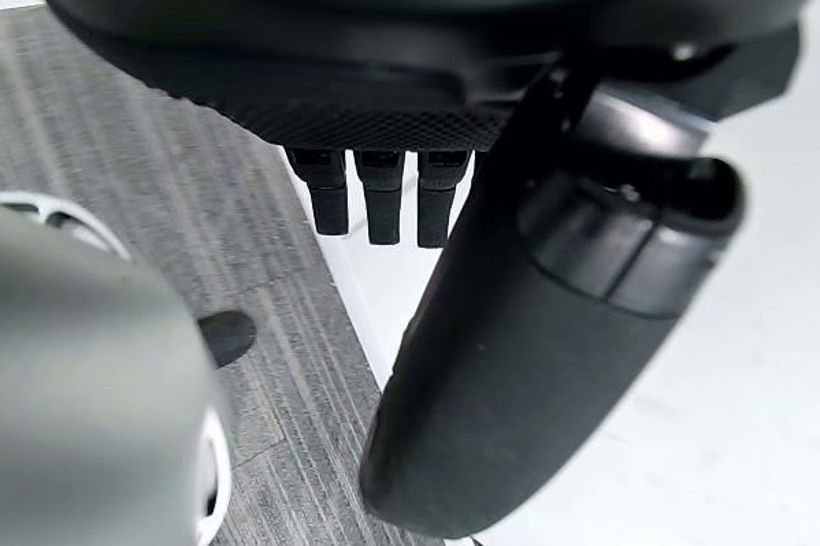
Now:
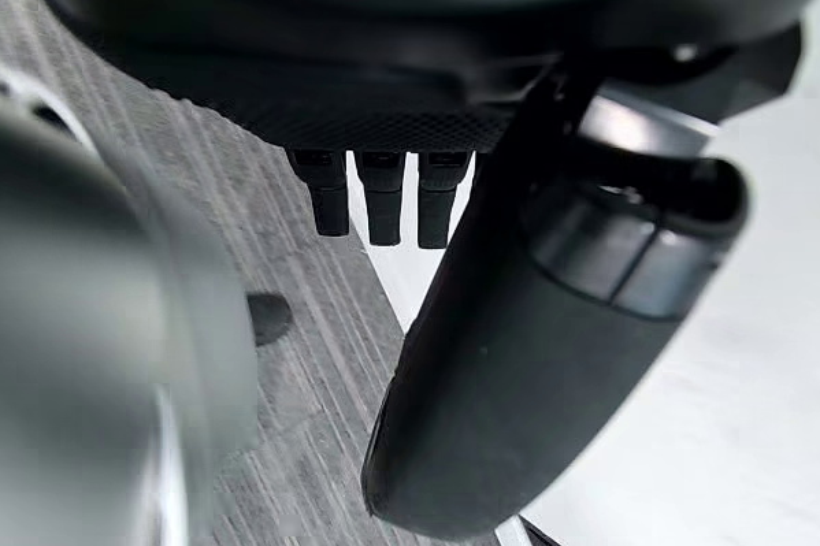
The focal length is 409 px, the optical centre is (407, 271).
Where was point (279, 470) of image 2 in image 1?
[239, 500]
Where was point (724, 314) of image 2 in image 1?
[630, 389]
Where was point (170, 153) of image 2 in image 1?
[144, 184]
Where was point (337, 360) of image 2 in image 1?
[302, 390]
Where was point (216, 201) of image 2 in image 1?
[189, 232]
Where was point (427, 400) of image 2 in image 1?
on the gripper
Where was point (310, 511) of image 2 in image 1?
[269, 540]
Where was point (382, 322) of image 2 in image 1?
[348, 352]
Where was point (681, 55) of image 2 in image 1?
on the gripper
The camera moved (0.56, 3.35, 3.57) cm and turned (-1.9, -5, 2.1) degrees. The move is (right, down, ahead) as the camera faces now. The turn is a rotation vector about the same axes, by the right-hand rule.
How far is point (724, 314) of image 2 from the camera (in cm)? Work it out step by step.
In image 1: (630, 389)
Lens distortion: small
With the camera's turn undone = (630, 389) rotated by (1.9, 5, -2.1) degrees = (681, 371)
Disparity in y = 371 − 314 = 57 px
Pixels from centre = 371 − 271 = 100 px
Depth = (focal length × move down − pixels from centre × move ahead) / disparity = (409 × 3.35 − 100 × 3.57) / 57 = (1370.15 − 357) / 57 = 1013.15 / 57 = 17.8 cm
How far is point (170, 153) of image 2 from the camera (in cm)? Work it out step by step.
In image 1: (144, 184)
Lens distortion: small
With the camera's turn undone = (144, 184) rotated by (1.9, 5, -2.1) degrees = (187, 183)
Disparity in y = 183 − 153 = 30 px
Pixels from centre = 183 − 271 = -88 px
Depth = (focal length × move down − pixels from centre × move ahead) / disparity = (409 × 3.35 − (-88) × 3.57) / 30 = (1370.15 − (-314.16)) / 30 = 1684.31 / 30 = 56.1 cm
